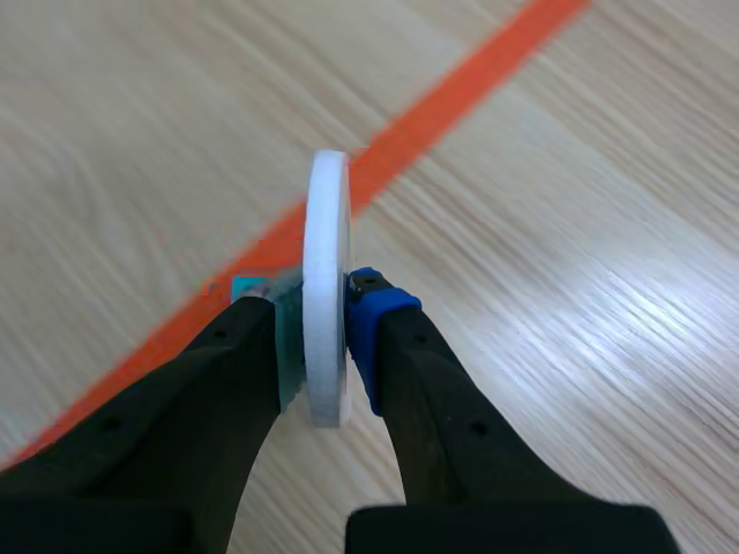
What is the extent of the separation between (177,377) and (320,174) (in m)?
0.06

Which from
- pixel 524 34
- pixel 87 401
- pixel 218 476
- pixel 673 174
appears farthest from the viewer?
pixel 524 34

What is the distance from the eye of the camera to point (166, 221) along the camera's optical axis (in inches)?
7.62

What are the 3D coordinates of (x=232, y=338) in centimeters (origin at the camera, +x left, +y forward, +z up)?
(3.0, 9.3, -1.3)

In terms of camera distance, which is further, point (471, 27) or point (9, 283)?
point (471, 27)

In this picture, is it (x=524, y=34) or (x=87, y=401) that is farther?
(x=524, y=34)

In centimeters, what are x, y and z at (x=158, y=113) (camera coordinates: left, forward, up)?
(10.1, 20.7, 7.5)

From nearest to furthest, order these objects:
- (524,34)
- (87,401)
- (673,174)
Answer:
(87,401) → (673,174) → (524,34)

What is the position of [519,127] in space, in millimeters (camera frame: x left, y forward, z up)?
(-64, 204, 67)

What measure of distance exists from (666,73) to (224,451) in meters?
0.24

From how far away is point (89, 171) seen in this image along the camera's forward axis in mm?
200

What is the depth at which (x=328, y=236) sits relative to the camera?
10.1 centimetres

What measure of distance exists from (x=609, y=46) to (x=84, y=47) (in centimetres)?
25.4

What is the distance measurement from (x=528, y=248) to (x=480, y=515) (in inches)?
6.21

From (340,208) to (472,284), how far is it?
95mm

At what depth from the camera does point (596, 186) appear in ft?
0.64

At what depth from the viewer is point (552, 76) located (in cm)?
21.1

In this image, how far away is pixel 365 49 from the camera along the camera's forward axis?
0.707 ft

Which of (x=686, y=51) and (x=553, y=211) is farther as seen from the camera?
(x=686, y=51)

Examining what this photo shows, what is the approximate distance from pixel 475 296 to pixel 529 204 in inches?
1.87

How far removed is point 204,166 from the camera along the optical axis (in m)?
0.20

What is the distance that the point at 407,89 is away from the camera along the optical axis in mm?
210

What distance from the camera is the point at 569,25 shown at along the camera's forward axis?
0.22 meters
